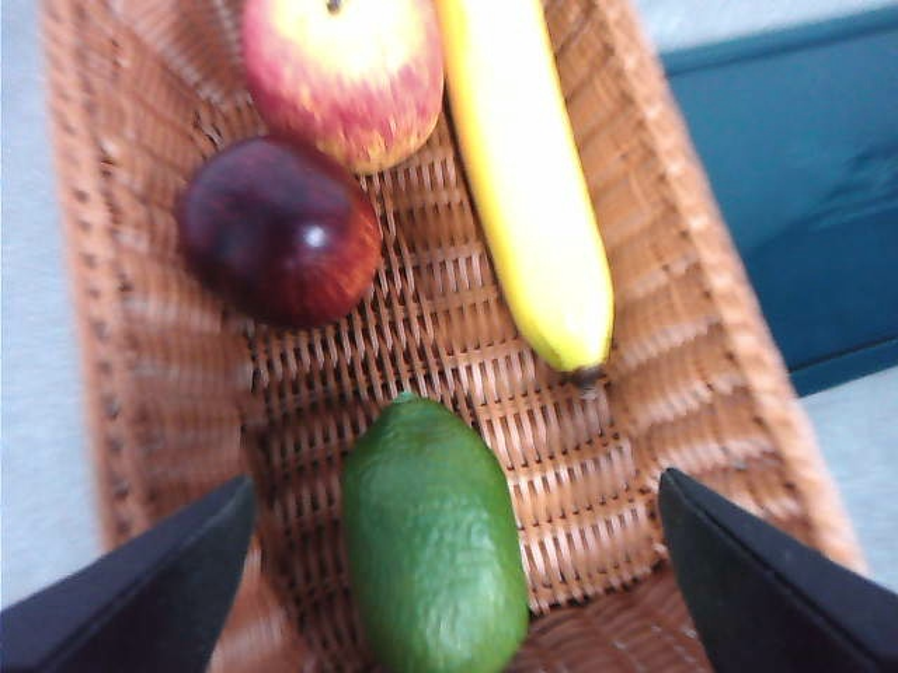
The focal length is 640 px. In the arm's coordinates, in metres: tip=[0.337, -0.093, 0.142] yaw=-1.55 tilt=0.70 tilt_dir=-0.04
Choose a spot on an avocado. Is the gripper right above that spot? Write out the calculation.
Avocado: pixel (431, 541)
Spot straight below the gripper: (454, 513)
Offset right in the picture ≈ -0.007 m
Offset up in the picture ≈ -0.008 m
Picture right, in the arm's axes = (cos(yaw), sin(yaw)) = (cos(-1.55), sin(-1.55)) = (0.021, -1.000)
Picture up, in the arm's axes = (-sin(yaw), cos(yaw)) = (1.000, 0.021)
Move = offset right × picture right + offset up × picture up = -0.007 × (0.021, -1.000) + (-0.008) × (1.000, 0.021) = (-0.008, 0.007) m
New position = tip + move = (0.337, -0.093) + (-0.008, 0.007) = (0.329, -0.086) m
Distance to move = √((-0.008)² + 0.007²) = 0.011 m
Lined up (within 0.02 m)? 0.011 < 0.02, so yes
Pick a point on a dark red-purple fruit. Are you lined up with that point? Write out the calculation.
Dark red-purple fruit: pixel (281, 229)
Spot straight below the gripper: (454, 513)
Offset right in the picture ≈ -0.052 m
Offset up in the picture ≈ 0.081 m
Picture right, in the arm's axes = (cos(yaw), sin(yaw)) = (cos(-1.55), sin(-1.55)) = (0.021, -1.000)
Picture up, in the arm's axes = (-sin(yaw), cos(yaw)) = (1.000, 0.021)
Move = offset right × picture right + offset up × picture up = -0.052 × (0.021, -1.000) + 0.081 × (1.000, 0.021) = (0.080, 0.054) m
New position = tip + move = (0.337, -0.093) + (0.080, 0.054) = (0.417, -0.039) m
Distance to move = √(0.080² + 0.054²) = 0.097 m
Lined up (within 0.02 m)? 0.097 ≥ 0.02, so no
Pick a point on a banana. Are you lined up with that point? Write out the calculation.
Banana: pixel (532, 181)
Spot straight below the gripper: (454, 513)
Offset right in the picture ≈ 0.027 m
Offset up in the picture ≈ 0.111 m
Picture right, in the arm's axes = (cos(yaw), sin(yaw)) = (cos(-1.55), sin(-1.55)) = (0.021, -1.000)
Picture up, in the arm's axes = (-sin(yaw), cos(yaw)) = (1.000, 0.021)
Move = offset right × picture right + offset up × picture up = 0.027 × (0.021, -1.000) + 0.111 × (1.000, 0.021) = (0.112, -0.025) m
New position = tip + move = (0.337, -0.093) + (0.112, -0.025) = (0.449, -0.118) m
Distance to move = √(0.112² + (-0.025)²) = 0.115 m
Lined up (within 0.02 m)? 0.115 ≥ 0.02, so no
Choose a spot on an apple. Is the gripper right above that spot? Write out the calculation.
Apple: pixel (343, 69)
Spot straight below the gripper: (454, 513)
Offset right in the picture ≈ -0.035 m
Offset up in the picture ≈ 0.135 m
Picture right, in the arm's axes = (cos(yaw), sin(yaw)) = (cos(-1.55), sin(-1.55)) = (0.021, -1.000)
Picture up, in the arm's axes = (-sin(yaw), cos(yaw)) = (1.000, 0.021)
Move = offset right × picture right + offset up × picture up = -0.035 × (0.021, -1.000) + 0.135 × (1.000, 0.021) = (0.134, 0.038) m
New position = tip + move = (0.337, -0.093) + (0.134, 0.038) = (0.471, -0.055) m
Distance to move = √(0.134² + 0.038²) = 0.139 m
Lined up (within 0.02 m)? 0.139 ≥ 0.02, so no
